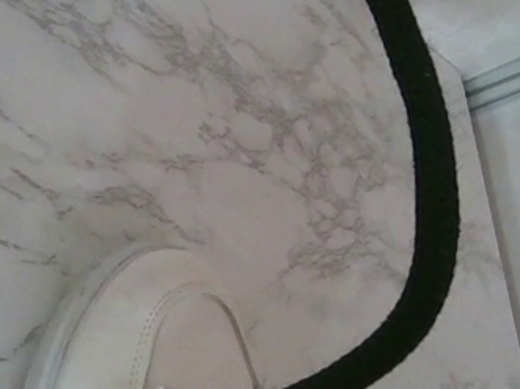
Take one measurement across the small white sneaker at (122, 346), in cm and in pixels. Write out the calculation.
Actual span ≈ 7.7 cm
Edges: (25, 382), (230, 308)
Span in the image = √((230 - 25)² + (382 - 308)²) = 218 px
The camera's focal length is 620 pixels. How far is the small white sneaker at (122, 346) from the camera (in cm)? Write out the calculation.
Distance = focal length × actual span / span in the image = 620 × 7.7 / 218 = 21.9 cm
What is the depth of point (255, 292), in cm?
32.3
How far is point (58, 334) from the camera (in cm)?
21.1
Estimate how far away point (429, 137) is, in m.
0.066
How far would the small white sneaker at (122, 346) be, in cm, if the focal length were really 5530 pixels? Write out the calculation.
Distance = focal length × actual span / span in the image = 5530 × 7.7 / 218 = 195.3 cm
